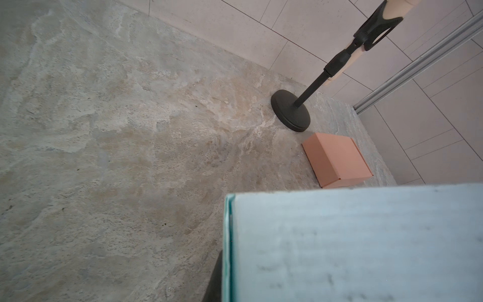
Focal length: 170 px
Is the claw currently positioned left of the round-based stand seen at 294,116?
yes

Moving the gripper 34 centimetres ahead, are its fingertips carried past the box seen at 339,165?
yes

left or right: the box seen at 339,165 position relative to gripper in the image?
right

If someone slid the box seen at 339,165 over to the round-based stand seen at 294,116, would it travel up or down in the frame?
up

